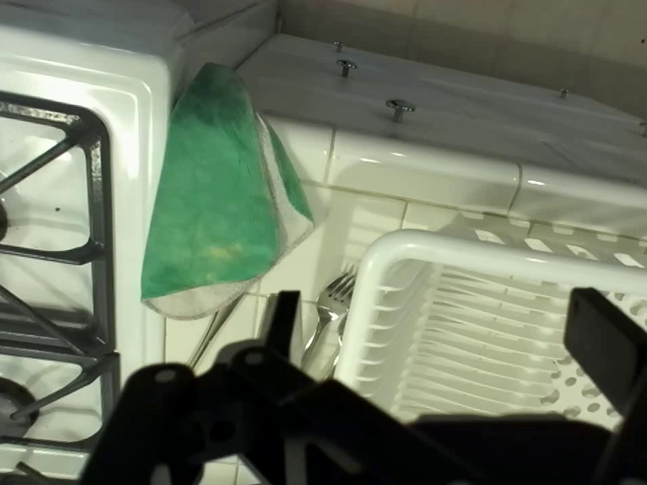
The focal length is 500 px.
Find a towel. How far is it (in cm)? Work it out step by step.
Position in the image: (231, 213)
Edge pixels: (159, 184), (311, 214)
Size in the image = sqrt((311 - 159)^2 + (214 - 184)^2) = 155 px
True size: about 12.1 cm
Depth = focal length * true size / size in the image = 500 * 12.1 / 155 = 39.0 cm
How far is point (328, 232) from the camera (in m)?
0.415
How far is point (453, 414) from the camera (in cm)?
51.2
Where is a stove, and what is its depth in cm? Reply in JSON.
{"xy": [41, 98], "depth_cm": 36.6}
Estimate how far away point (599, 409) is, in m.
0.504
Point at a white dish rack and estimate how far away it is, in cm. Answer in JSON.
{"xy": [453, 350], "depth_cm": 47.7}
